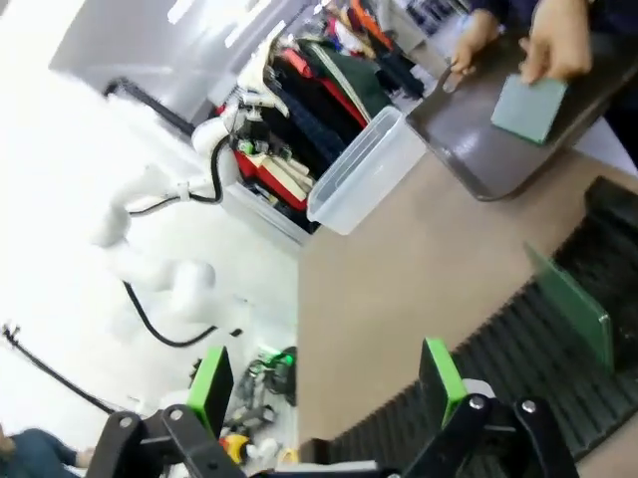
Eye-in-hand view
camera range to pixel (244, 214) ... 2159 mm
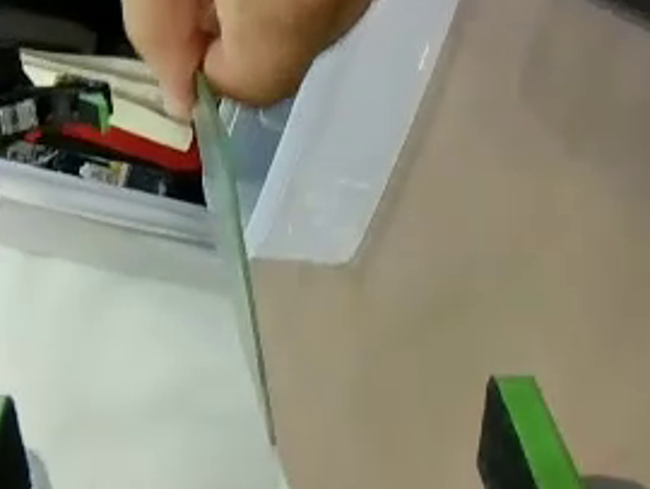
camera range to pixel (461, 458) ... 508 mm
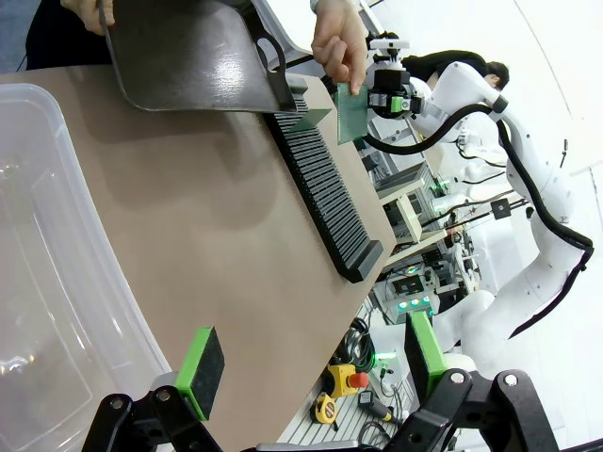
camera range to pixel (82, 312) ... 287 mm
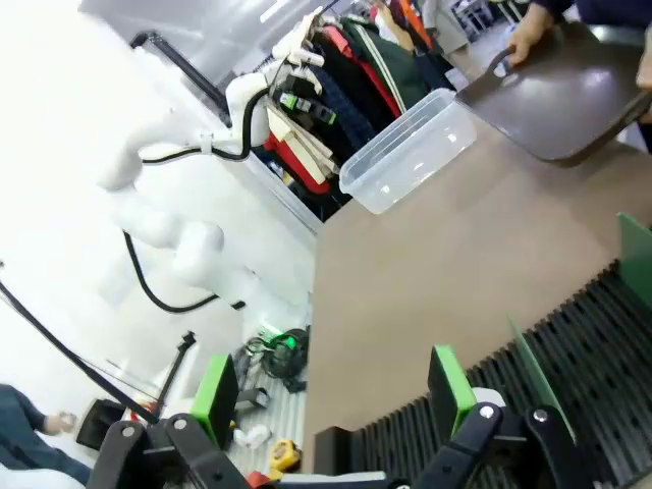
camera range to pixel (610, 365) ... 214 mm
